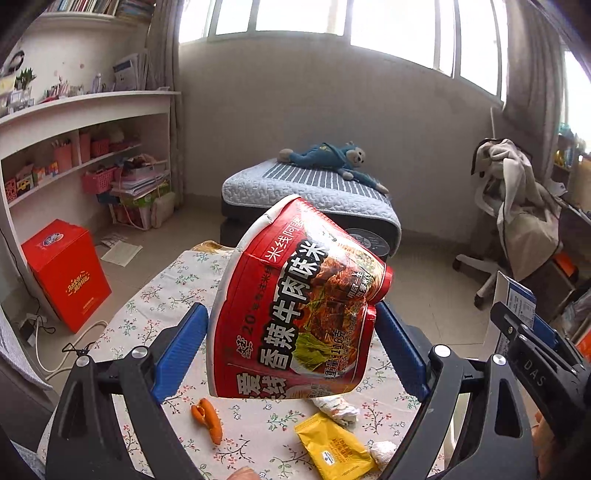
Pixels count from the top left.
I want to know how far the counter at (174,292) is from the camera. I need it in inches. about 16.6 in
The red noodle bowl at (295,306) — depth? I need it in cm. about 9.7 cm
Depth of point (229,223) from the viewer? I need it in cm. about 75.1 cm
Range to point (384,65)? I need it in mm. about 809 mm
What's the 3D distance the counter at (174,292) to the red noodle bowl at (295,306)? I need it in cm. about 41.3 cm
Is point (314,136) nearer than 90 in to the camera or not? yes
